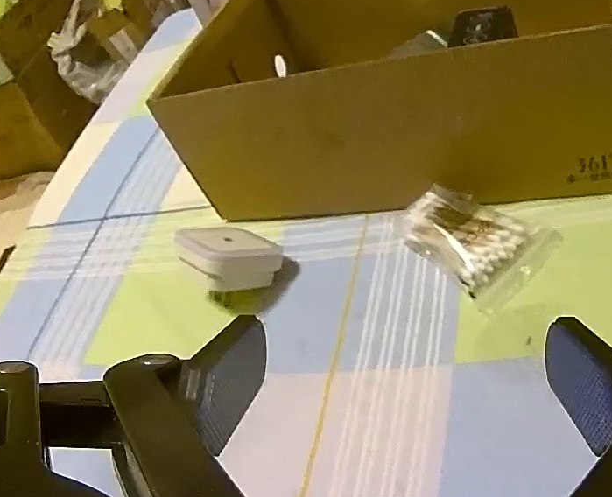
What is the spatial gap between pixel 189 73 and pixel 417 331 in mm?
271

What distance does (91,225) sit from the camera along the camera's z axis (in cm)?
63.2

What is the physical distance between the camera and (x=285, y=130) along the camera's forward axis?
438 mm

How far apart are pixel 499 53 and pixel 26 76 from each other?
4.042ft

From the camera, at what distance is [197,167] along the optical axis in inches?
19.82

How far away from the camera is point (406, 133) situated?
1.332 ft

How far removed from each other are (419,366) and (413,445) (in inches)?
2.03

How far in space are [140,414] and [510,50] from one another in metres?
0.31

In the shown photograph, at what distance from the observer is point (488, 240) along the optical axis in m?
0.39

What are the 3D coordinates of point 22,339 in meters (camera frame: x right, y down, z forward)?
(-0.254, 0.086, 0.545)

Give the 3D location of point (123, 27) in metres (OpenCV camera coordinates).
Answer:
(-0.394, -0.447, 1.281)

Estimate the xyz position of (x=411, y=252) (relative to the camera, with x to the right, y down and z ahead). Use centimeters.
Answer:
(7.1, 0.3, 43.6)

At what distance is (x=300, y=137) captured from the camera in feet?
1.44

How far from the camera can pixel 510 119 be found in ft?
1.22

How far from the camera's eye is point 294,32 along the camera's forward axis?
0.62m

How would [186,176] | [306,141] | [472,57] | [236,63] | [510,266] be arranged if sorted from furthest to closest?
[186,176]
[236,63]
[306,141]
[510,266]
[472,57]

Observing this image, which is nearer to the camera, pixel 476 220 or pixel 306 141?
pixel 476 220

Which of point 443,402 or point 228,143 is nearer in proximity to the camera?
point 443,402

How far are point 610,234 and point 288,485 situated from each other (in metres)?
0.24

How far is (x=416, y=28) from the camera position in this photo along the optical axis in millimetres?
578

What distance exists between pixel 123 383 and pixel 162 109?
0.40 m

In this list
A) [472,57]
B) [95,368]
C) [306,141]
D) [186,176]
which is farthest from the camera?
[186,176]

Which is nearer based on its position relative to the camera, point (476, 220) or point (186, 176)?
point (476, 220)
